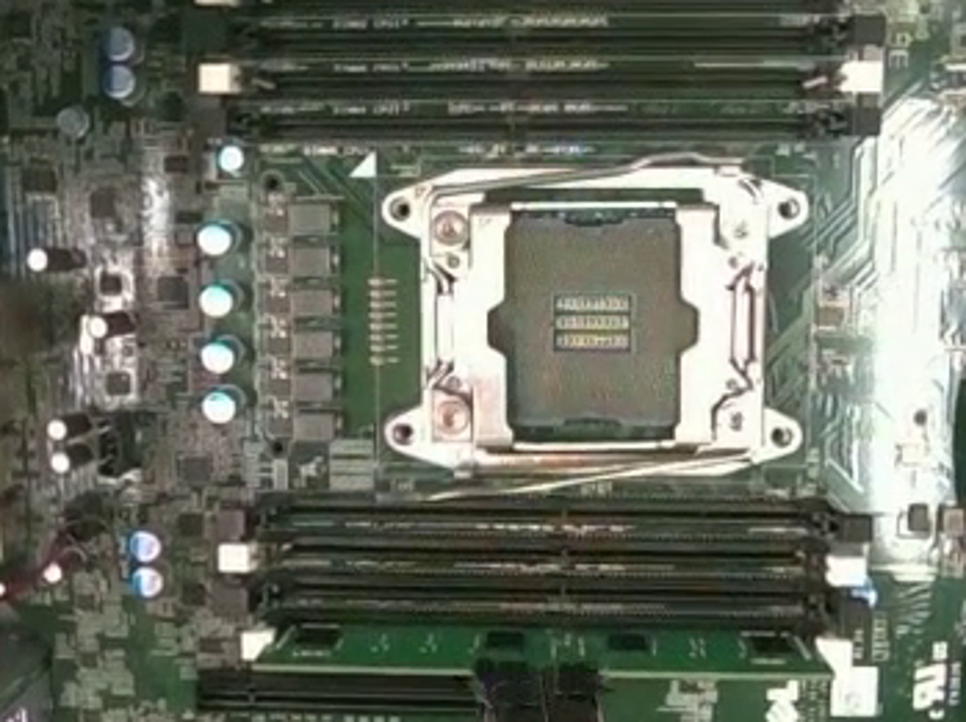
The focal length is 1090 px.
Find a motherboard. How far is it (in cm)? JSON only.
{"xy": [458, 313], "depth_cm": 26.7}
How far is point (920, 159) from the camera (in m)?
0.263
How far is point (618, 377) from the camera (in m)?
0.270
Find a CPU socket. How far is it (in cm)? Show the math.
Pixel: (593, 302)
Endpoints: (422, 319), (765, 319)
Apparent span = 765 - 422 = 343 px
True span ≈ 8.4 cm
Depth = focal length · true span / apparent span = 1090 · 8.4 / 343 = 26.7 cm
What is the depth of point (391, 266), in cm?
27.3
